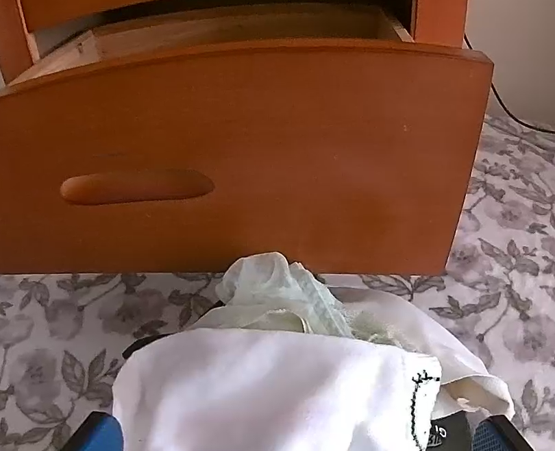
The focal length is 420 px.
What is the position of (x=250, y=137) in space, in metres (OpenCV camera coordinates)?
(-0.014, -0.045, 0.211)

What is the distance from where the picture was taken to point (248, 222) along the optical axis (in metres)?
0.248

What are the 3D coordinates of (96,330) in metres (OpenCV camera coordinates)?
(-0.188, 0.102, 0.396)

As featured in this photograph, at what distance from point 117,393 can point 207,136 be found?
145 mm

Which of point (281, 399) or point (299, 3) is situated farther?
point (299, 3)

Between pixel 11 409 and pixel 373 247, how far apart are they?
36.8 cm

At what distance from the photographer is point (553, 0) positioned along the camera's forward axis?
22.13 inches

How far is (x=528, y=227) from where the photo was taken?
469 mm

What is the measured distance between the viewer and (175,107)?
0.203 m

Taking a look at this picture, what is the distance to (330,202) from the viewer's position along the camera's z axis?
23.3 centimetres

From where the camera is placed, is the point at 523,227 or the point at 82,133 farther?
the point at 523,227

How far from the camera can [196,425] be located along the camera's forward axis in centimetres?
18.3

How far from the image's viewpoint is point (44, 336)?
15.46 inches

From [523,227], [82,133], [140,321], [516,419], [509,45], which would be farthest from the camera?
[509,45]

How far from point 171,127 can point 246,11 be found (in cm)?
31.1

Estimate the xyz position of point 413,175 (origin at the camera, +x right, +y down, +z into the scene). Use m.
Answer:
(0.072, -0.028, 0.216)

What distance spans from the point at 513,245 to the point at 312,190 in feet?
1.124

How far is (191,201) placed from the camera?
0.786 feet

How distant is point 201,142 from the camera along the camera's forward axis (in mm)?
215

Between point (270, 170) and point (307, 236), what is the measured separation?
49 mm

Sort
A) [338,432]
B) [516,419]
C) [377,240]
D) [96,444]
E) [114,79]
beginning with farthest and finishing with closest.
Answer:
[516,419] > [377,240] > [114,79] > [338,432] > [96,444]

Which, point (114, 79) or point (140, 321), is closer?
point (114, 79)

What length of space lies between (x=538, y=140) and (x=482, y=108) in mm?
595
